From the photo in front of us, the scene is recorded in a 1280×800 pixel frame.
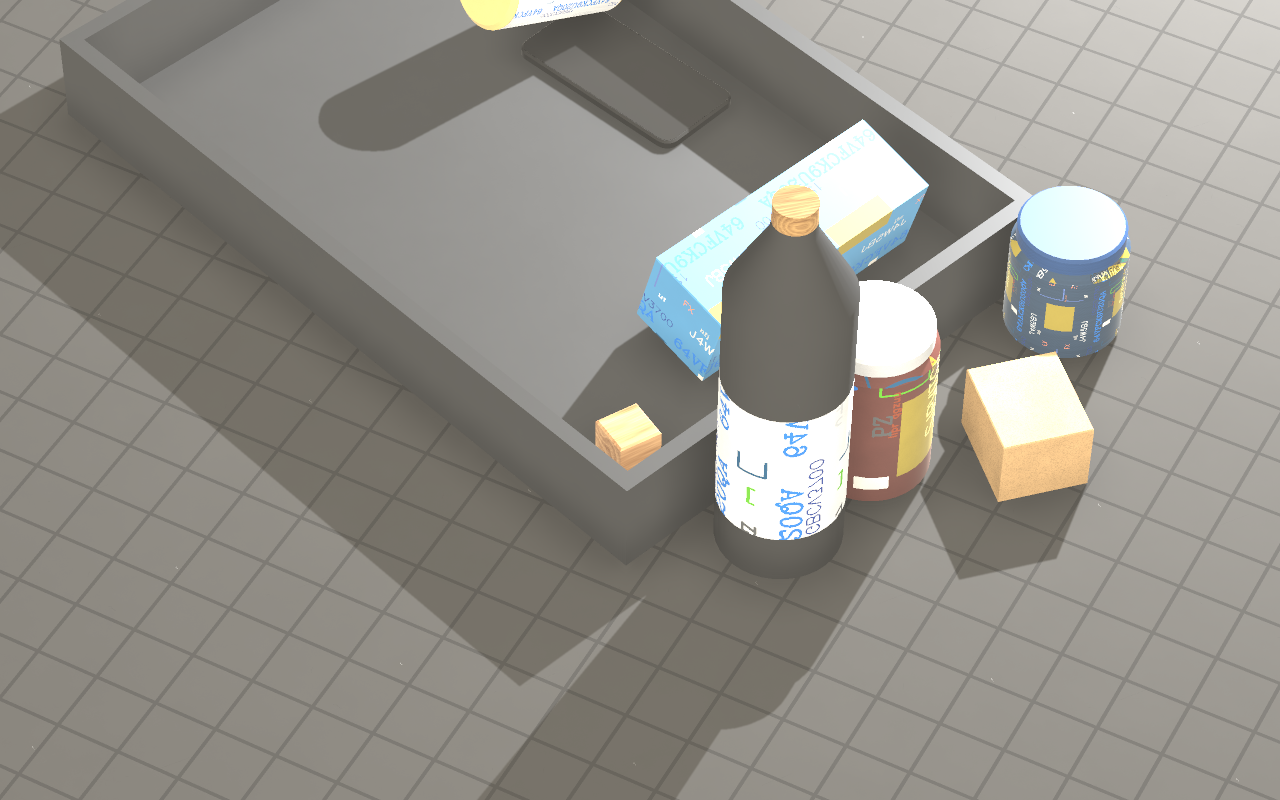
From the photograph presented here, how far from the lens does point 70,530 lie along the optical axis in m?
2.882

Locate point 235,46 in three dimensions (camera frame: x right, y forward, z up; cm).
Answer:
(-30.4, 320.7, 26.5)

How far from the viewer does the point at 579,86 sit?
3.170m

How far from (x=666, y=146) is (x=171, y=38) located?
0.379 metres

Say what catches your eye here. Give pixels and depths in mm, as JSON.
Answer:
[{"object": "bottle", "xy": [785, 395], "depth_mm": 2728}, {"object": "phone", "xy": [627, 77], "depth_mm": 3177}]

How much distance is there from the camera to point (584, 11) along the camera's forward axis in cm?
318.4

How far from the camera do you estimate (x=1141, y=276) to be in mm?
3057

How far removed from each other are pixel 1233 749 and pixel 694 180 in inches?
24.56

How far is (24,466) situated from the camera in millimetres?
2921

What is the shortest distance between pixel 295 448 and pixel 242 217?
0.194m

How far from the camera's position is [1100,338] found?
9.809ft

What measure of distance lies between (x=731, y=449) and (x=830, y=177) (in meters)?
0.293

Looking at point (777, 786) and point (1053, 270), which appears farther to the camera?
point (1053, 270)

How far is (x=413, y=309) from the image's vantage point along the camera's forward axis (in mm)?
2923

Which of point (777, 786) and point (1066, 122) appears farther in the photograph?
point (1066, 122)

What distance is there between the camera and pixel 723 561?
287.0 centimetres

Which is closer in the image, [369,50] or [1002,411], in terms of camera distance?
[1002,411]

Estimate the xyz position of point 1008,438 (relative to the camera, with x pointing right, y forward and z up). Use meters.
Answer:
(0.248, 2.875, -0.026)
